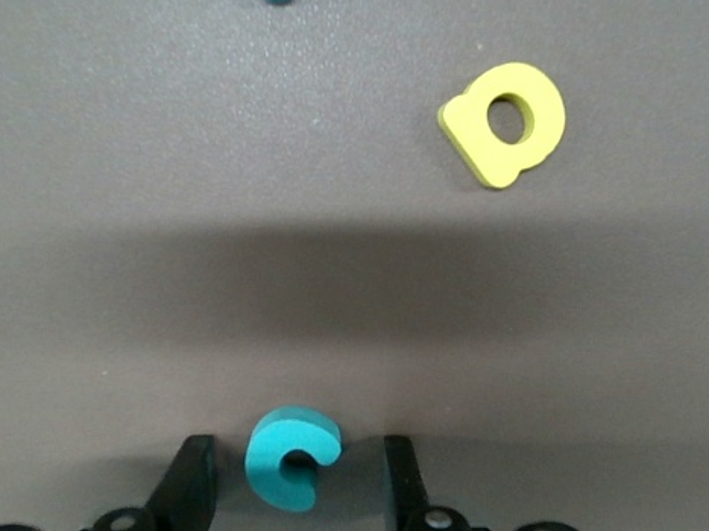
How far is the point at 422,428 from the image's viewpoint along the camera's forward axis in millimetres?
154

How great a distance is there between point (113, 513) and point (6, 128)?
9.2cm

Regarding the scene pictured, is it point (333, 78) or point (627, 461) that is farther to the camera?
point (627, 461)

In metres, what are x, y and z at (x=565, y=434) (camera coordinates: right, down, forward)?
(0.055, 0.044, 0.156)

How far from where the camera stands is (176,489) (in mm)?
132

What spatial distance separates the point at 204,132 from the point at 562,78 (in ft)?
0.283

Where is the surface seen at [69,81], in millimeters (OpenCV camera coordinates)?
(-67, -44, 135)

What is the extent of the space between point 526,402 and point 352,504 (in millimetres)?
52

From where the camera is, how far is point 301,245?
0.144 metres

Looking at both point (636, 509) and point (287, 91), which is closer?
point (287, 91)

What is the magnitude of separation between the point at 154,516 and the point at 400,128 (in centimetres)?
10.1

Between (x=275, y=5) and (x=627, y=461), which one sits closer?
(x=275, y=5)

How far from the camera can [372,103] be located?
139mm

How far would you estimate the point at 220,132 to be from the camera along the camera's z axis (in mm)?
138

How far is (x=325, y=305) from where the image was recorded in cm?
14.7

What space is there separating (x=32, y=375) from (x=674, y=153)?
0.169m

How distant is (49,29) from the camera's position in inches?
5.22

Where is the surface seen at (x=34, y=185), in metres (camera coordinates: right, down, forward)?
(-0.078, -0.019, 0.139)

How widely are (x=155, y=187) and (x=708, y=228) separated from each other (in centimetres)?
13.6

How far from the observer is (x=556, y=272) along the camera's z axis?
0.485ft

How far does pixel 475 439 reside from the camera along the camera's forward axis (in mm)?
155
